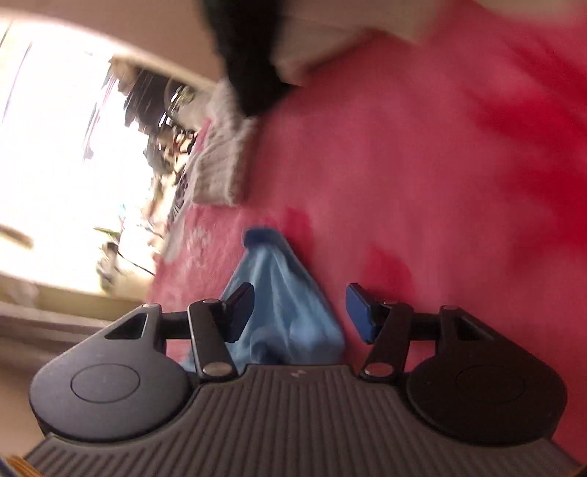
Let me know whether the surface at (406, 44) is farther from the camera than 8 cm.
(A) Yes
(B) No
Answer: A
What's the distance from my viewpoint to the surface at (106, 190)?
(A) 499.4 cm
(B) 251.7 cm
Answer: B
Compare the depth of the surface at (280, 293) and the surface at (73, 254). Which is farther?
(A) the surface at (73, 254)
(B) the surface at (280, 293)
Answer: A
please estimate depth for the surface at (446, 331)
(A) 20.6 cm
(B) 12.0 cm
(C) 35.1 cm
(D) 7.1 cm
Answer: D
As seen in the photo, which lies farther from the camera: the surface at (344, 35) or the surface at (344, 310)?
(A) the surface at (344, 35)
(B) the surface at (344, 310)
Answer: A
